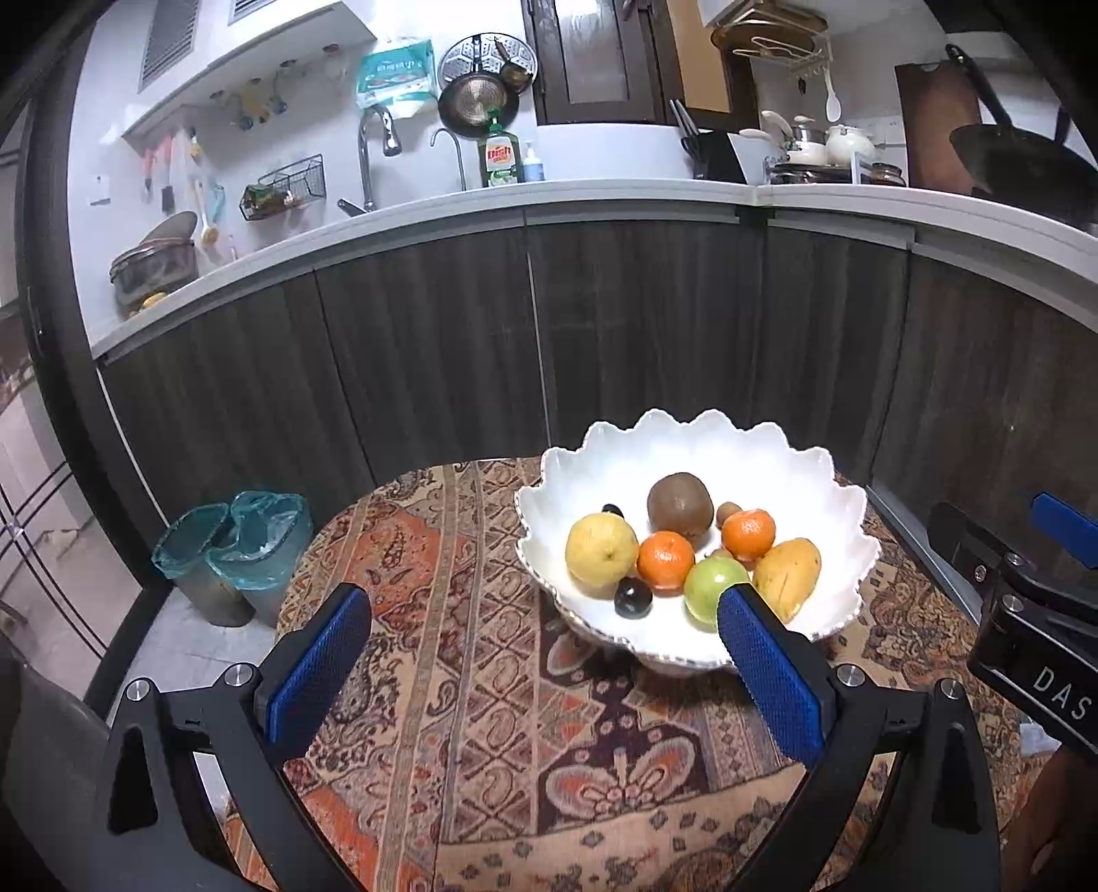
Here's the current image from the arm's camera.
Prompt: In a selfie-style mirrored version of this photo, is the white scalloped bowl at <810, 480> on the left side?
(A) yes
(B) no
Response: (A)

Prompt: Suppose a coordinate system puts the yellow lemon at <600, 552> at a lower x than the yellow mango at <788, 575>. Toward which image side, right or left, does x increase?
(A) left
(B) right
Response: (B)

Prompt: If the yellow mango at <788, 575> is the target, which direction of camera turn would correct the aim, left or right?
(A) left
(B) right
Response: (B)

